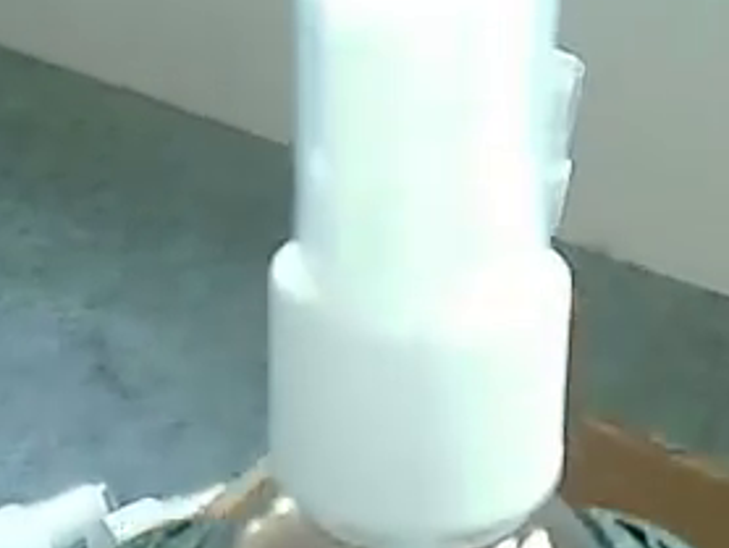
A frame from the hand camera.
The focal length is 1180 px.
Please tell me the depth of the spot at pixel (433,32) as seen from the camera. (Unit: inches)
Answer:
3 inches
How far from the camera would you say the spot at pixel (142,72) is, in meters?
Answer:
0.60 meters
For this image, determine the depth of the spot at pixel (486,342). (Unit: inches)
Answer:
3 inches
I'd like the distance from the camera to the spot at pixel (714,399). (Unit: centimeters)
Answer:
41 centimeters
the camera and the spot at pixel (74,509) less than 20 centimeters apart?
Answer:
No
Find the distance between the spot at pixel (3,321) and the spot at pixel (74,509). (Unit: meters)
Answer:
0.12 meters
